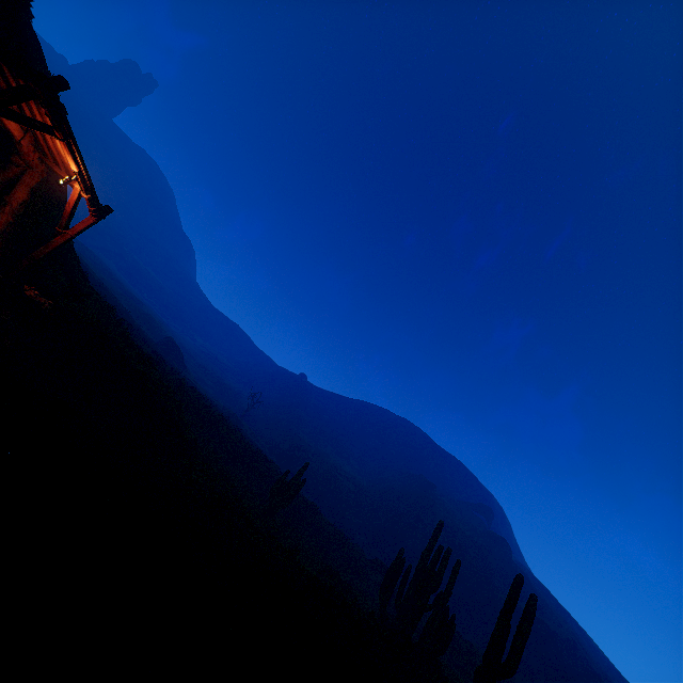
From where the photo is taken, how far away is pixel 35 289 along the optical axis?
36.1ft

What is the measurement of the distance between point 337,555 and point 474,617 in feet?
75.0

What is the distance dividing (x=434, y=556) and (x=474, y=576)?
3675 cm

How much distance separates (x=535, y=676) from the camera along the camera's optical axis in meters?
33.2

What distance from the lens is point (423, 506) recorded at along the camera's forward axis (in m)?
56.4

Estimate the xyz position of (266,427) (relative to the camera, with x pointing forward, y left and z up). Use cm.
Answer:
(6444, 1420, -1621)

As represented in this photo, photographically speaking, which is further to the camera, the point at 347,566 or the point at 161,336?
the point at 161,336

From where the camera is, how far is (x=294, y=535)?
24906 mm

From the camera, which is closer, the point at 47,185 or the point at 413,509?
the point at 47,185

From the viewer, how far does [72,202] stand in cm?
1079

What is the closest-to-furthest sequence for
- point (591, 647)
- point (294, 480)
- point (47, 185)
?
1. point (47, 185)
2. point (294, 480)
3. point (591, 647)

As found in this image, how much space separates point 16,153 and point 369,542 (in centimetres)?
4822

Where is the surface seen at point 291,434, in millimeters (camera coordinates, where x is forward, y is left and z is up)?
(63875, 9282, -17466)

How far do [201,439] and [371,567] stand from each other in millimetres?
19344

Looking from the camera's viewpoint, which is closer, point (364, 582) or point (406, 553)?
point (364, 582)

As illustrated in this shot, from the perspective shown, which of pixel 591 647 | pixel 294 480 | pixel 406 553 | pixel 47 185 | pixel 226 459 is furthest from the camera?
pixel 591 647

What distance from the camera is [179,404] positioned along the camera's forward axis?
17500 millimetres

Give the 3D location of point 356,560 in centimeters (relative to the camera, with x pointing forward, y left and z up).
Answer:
(2938, -133, -1886)

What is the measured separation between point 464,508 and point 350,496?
90.4ft

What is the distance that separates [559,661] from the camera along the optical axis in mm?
35500

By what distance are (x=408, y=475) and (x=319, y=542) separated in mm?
46664

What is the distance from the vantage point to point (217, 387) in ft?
231

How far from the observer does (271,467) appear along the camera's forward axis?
34.5 m
